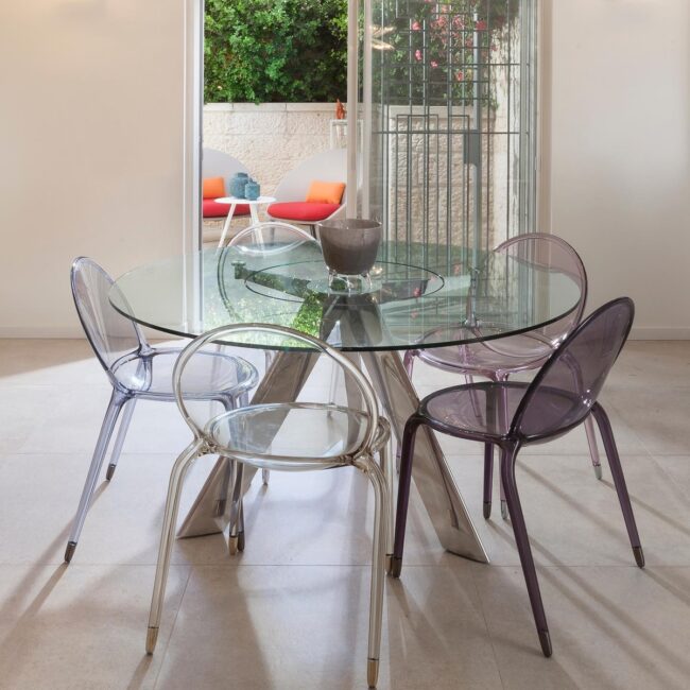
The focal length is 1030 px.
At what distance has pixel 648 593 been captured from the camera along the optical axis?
2.47 meters

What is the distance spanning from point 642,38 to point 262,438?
3.24m

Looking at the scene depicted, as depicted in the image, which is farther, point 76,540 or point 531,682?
point 76,540

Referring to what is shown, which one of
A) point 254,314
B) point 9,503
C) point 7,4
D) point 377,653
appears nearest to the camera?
point 377,653

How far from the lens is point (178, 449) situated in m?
3.44

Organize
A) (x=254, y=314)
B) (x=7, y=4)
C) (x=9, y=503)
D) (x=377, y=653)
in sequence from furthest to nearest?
(x=7, y=4)
(x=9, y=503)
(x=254, y=314)
(x=377, y=653)

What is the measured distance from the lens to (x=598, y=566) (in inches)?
103

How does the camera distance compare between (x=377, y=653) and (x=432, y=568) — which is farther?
(x=432, y=568)

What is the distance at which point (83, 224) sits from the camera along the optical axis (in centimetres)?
478

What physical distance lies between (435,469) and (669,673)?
789 mm

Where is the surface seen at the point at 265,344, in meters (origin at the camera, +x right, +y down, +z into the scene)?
(-0.16, 0.00, 2.12)

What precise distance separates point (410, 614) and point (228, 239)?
231 inches

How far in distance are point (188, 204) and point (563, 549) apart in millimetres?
2716

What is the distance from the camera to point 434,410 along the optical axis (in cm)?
249

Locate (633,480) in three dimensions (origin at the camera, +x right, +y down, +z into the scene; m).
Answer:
(0.89, 0.42, 3.19)

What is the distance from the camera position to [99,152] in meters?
4.71

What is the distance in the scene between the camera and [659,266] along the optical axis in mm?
4848

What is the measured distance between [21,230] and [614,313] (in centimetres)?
334

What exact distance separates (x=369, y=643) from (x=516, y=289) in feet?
3.75

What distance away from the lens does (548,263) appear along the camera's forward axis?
3314 millimetres

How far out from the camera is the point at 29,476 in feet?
10.4

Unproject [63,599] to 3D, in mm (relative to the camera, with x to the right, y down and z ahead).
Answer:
(-665, 600, 2426)
